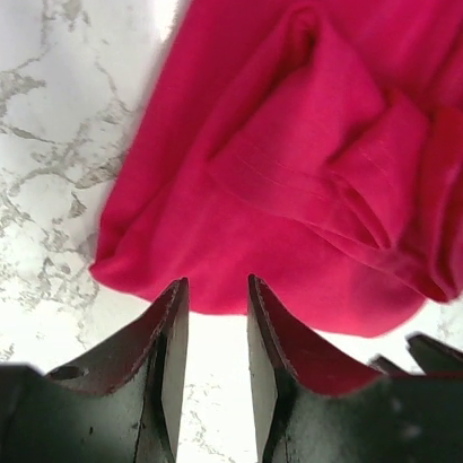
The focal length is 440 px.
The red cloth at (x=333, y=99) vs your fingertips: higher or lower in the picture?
Higher.
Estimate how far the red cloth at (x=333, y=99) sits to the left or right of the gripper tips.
41mm to the right.
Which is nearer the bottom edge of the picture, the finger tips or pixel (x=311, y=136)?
The finger tips.
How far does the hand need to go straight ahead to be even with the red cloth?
54mm.
